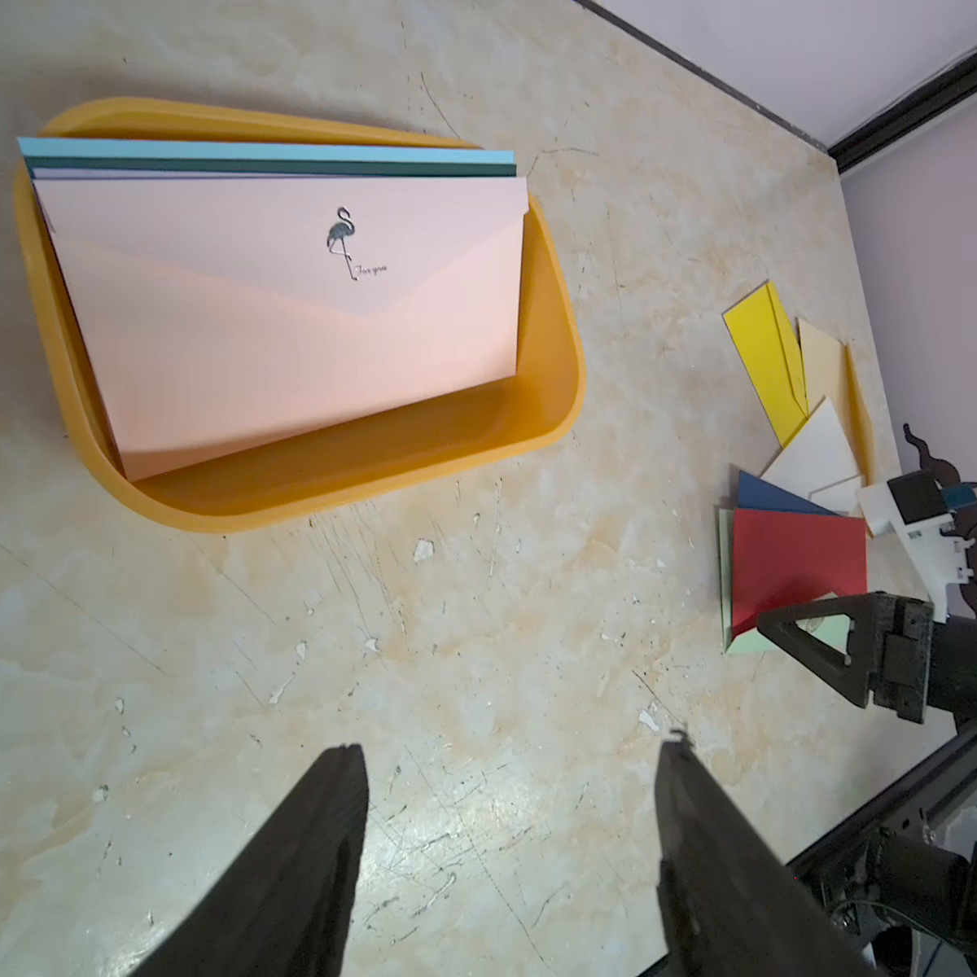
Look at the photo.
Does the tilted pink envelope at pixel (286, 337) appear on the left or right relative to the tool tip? left
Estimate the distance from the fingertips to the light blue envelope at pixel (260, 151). 238 millimetres
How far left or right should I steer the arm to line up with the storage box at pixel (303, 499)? left 79 millimetres
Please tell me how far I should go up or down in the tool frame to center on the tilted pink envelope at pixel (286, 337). up 25 millimetres
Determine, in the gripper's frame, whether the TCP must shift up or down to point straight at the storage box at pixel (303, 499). down
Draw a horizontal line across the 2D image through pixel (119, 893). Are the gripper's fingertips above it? yes
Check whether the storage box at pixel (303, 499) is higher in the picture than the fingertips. yes
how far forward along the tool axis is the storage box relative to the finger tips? 130 millimetres
